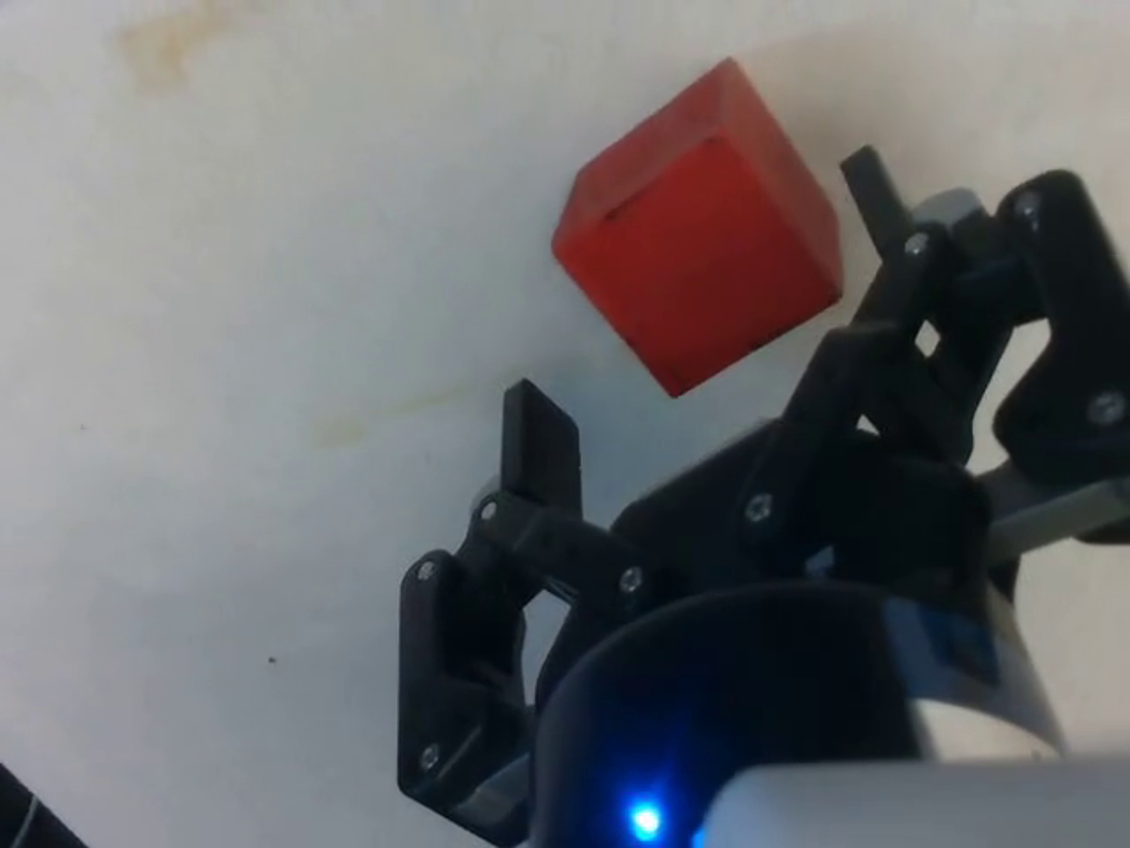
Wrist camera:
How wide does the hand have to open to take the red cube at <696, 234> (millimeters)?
roughly 63 mm
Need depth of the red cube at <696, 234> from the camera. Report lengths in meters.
roughly 0.236 m
